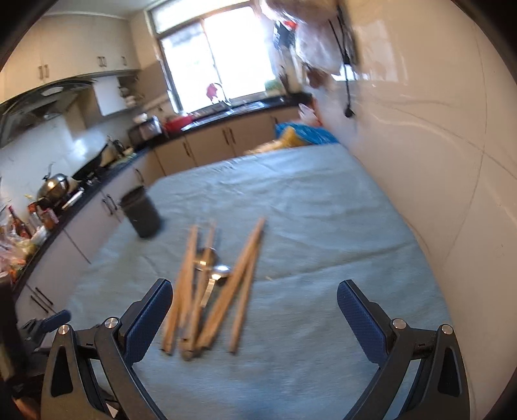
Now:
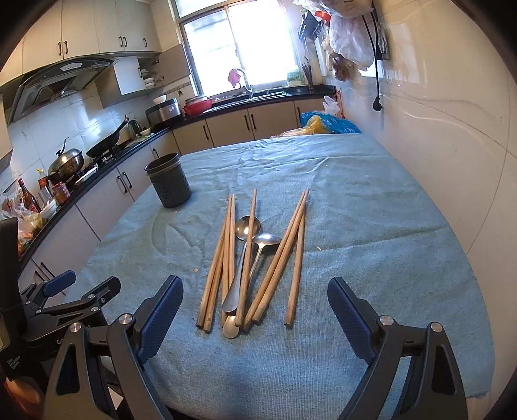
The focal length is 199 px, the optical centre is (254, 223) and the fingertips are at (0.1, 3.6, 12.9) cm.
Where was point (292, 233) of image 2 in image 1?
[243, 264]
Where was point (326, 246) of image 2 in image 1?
[275, 275]
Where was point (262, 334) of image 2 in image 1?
[211, 359]
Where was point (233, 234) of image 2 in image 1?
[193, 265]
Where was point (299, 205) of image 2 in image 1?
[254, 234]
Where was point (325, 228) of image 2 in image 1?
[277, 256]
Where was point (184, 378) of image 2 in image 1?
[151, 392]
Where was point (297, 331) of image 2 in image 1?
[241, 357]
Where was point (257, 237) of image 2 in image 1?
[213, 268]
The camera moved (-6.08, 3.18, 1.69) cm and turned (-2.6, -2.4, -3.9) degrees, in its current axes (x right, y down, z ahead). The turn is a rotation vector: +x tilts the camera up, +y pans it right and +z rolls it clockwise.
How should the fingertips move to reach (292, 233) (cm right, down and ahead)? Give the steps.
Same point in image 1: (243, 264)
Lens distortion: small
Corrected for the turn = (243, 264) rotated by (2.6, 2.4, 3.9) degrees = (249, 254)
Parallax in x = 249 - 292 = -43 px
Pixels from centre = 249 - 254 = -5 px
Depth = (focal length · move right - pixels from centre · move ahead) / parallax = (199 · (-6.08) - (-5) · 1.69) / (-43) = (-1209.92 - (-8.45)) / (-43) = -1201.47 / (-43) = 27.9 cm
Right of the camera = (x - centre x) · depth / focal length = (292 - 254) · 27.9 / 199 = 5.3 cm
Down from the camera = (y - centre y) · depth / focal length = (233 - 223) · 27.9 / 199 = 1.4 cm
From the fingertips = (right, down, depth) - fingertips = (5.3, 1.4, 27.9) - (0.1, 3.6, 12.9) = (5.2, -2.2, 15.0) cm
Would the fingertips close on that exact spot? no
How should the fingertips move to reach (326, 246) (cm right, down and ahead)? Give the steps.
Same point in image 1: (275, 275)
Lens distortion: too large to triangulate
Depth ≈ 25.0 cm
Right of the camera ≈ 9.5 cm
Down from the camera ≈ 3.1 cm
From the fingertips = (right, down, depth) - fingertips = (9.5, 3.1, 25.0) - (0.1, 3.6, 12.9) = (9.4, -0.5, 12.1) cm
Would the fingertips close on that exact spot? no
